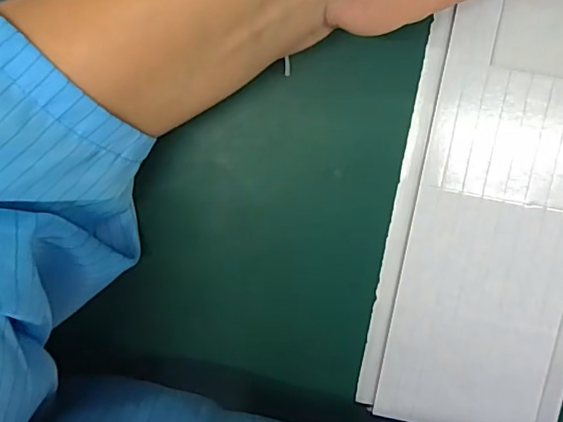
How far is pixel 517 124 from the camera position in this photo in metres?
0.20

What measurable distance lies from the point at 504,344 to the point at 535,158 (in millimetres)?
76

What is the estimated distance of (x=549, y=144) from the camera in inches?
7.74

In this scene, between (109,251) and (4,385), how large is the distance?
62mm

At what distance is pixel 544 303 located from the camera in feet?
0.69

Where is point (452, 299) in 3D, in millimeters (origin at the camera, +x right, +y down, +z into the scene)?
(69, 34, 213)

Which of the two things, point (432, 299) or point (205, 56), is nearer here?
point (205, 56)

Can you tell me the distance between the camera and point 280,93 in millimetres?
206

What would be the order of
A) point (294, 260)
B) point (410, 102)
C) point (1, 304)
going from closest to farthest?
point (1, 304)
point (410, 102)
point (294, 260)

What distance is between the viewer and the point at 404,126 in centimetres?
20.3

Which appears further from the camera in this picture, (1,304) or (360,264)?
(360,264)

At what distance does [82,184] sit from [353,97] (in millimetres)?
107

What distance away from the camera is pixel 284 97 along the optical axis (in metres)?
0.21

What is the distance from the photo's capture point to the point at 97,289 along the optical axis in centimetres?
21.9

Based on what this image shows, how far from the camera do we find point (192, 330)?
232 mm

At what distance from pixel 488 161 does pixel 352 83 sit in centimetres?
6.1

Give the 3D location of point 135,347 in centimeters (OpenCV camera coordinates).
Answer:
(-6.2, 5.7, 23.1)

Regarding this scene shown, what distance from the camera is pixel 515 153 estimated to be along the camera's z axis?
0.651 ft

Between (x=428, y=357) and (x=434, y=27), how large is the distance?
132mm

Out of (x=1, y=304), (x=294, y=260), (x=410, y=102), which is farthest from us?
(x=294, y=260)

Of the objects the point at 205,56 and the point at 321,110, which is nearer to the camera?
the point at 205,56

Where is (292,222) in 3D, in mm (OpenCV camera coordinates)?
(5, 4, 221)

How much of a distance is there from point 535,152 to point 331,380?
12.6cm
